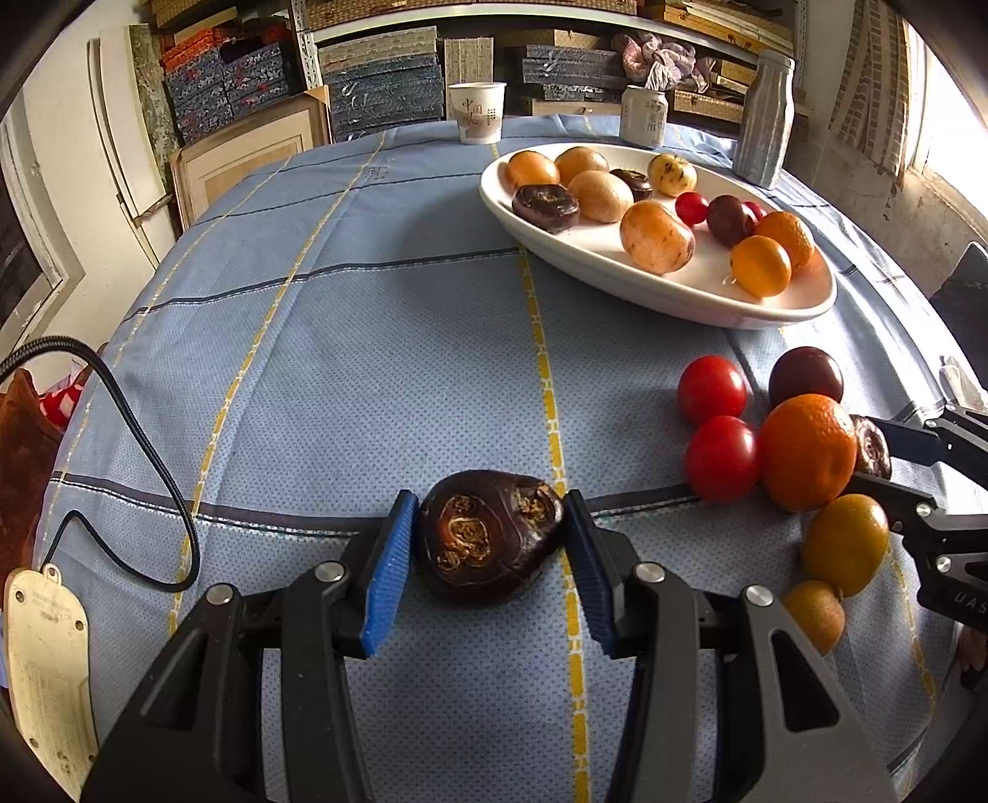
Where should a text box go to avoid covering the orange fruit at (759, 263), left or right?
A) left B) right
Answer:
A
Which of the dark chestnut at (485, 533) or the orange fruit at (759, 263) would a ball rolled straight from the camera at constant speed take longer to hit, if aimed at each in turn?
A) the orange fruit B) the dark chestnut
Answer:
A
With image x growing to the right, if the target is the paper cup at (478, 104) and the gripper is at the orange fruit at (759, 263), is the error (target x minus gripper x) negative or positive?
A) positive B) negative
Answer:
B
Trimming the image from the top edge downward, which of the paper cup at (478, 104) or the orange fruit at (759, 263) stays visible longer?
A) the orange fruit B) the paper cup
Answer:
A
